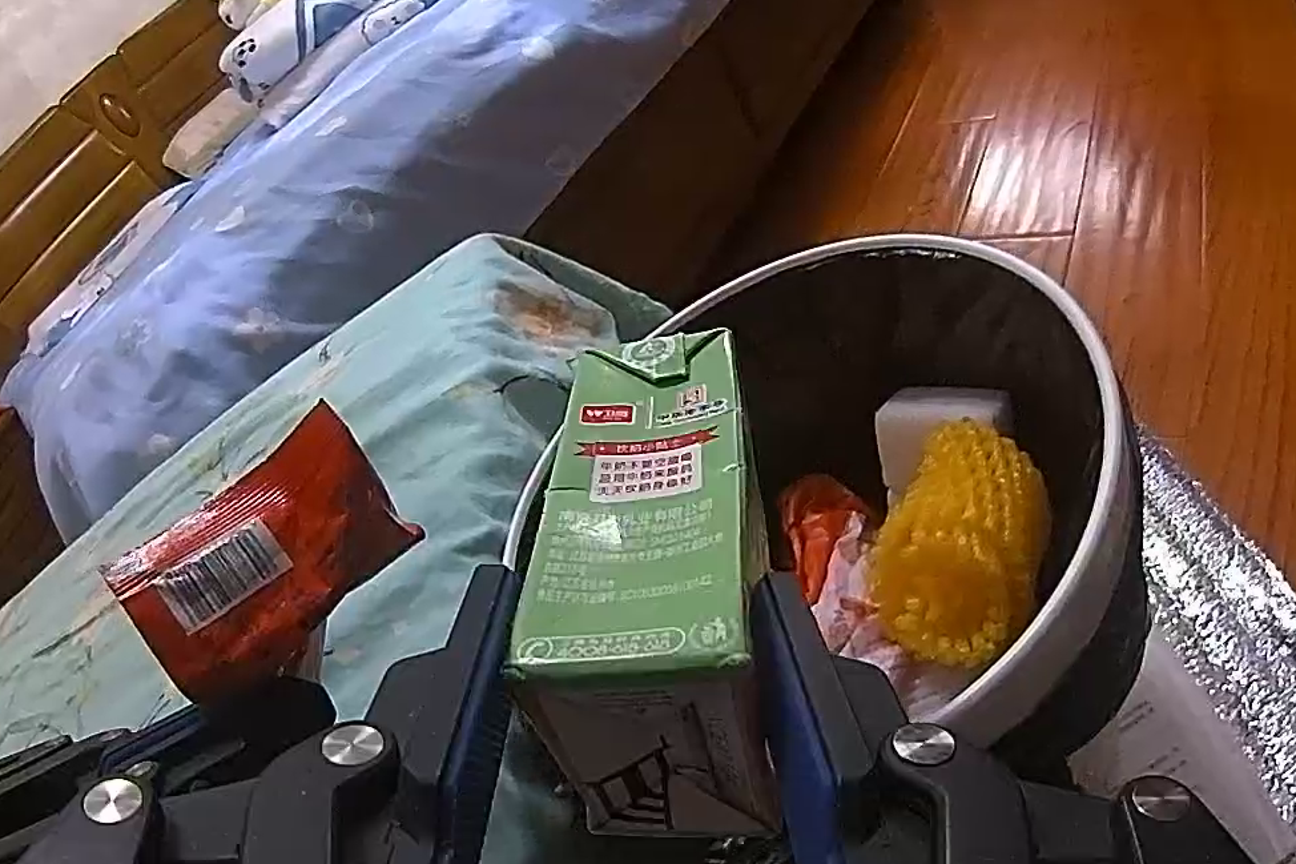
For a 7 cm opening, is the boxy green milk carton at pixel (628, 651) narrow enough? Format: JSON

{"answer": true}

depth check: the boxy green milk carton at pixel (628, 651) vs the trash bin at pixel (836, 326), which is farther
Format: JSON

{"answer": "trash bin"}

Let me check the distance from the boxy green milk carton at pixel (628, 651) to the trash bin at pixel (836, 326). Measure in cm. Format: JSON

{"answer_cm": 22.8}

